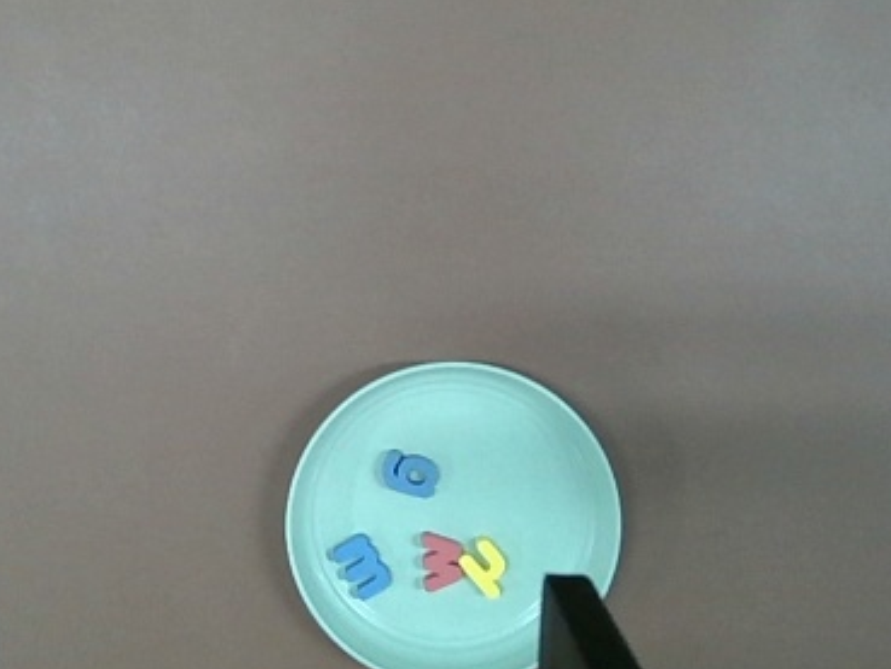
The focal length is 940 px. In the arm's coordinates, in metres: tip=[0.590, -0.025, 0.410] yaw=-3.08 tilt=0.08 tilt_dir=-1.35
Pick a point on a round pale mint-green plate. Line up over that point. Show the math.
Round pale mint-green plate: at (525, 479)
Spot straight below the gripper: (320, 361)
Error right in the picture ≈ 0.125 m
Error up in the picture ≈ -0.075 m
Picture right, in the arm's axes = (cos(yaw), sin(yaw)) = (cos(-3.08), sin(-3.08)) = (-0.998, -0.062)
Picture up, in the arm's axes = (-sin(yaw), cos(yaw)) = (0.062, -0.998)
Move = error right × picture right + error up × picture up = 0.125 × (-0.998, -0.062) + (-0.075) × (0.062, -0.998) = (-0.129, 0.067) m
New position = tip + move = (0.590, -0.025) + (-0.129, 0.067) = (0.461, 0.042) m
Distance to move = √((-0.129)² + 0.067²) = 0.145 m
Lined up before the move (within 0.02 m)? 0.145 ≥ 0.02, so no
